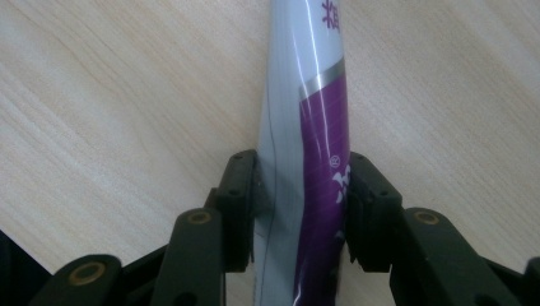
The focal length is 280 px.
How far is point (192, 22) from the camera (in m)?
0.112
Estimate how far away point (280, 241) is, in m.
0.081
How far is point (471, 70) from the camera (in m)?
0.113
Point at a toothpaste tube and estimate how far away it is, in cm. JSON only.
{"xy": [305, 168], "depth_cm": 7.7}
